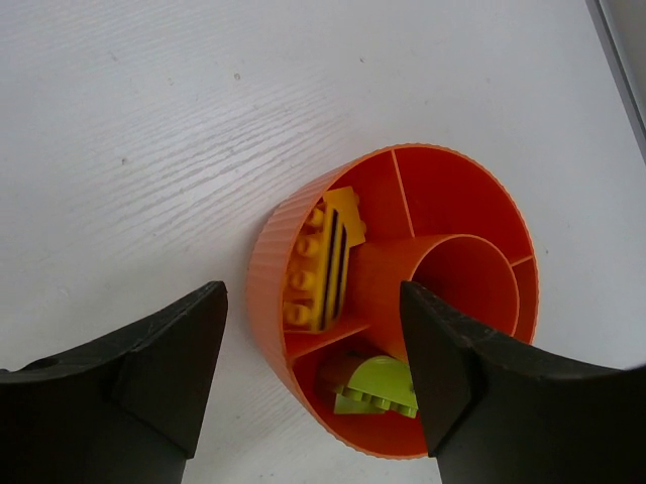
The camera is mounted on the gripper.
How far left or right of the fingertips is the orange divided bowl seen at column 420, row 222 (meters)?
right: 0.065 metres
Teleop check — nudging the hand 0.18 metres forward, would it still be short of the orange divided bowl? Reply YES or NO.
NO
